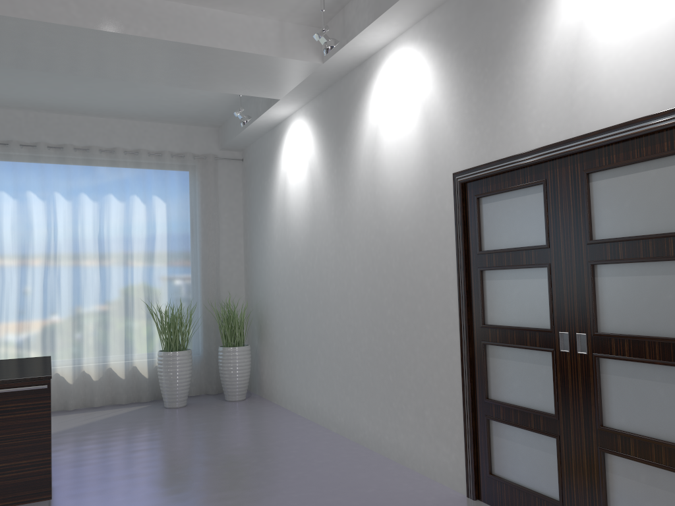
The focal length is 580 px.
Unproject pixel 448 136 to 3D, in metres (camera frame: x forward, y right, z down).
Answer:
(3.84, 0.73, -0.77)

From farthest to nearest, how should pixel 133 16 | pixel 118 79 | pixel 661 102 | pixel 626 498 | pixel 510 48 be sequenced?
pixel 118 79, pixel 133 16, pixel 510 48, pixel 626 498, pixel 661 102

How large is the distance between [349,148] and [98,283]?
3709 millimetres

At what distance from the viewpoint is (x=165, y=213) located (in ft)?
24.1

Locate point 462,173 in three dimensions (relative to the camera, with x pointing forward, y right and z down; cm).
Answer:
(370, 79, -50)

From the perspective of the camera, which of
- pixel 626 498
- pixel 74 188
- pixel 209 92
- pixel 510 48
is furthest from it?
pixel 74 188

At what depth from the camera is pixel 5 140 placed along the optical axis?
6654mm

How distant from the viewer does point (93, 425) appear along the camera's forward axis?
5972 mm

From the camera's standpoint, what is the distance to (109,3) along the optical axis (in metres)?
4.14

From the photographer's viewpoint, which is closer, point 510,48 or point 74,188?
point 510,48

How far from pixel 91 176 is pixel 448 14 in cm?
490

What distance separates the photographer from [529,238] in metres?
3.25

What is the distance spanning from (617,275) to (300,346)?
387 centimetres

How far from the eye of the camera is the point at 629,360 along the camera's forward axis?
2668 mm

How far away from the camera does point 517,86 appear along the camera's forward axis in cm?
327

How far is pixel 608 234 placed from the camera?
2794 millimetres

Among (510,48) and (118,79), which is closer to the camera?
(510,48)

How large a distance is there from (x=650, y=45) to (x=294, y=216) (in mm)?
4142

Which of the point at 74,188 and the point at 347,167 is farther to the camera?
the point at 74,188

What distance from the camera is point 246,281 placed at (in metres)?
7.79

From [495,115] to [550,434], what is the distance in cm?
181

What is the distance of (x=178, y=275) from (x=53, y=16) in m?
3.95

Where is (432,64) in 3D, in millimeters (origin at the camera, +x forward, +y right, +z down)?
(3990, 650, -1285)
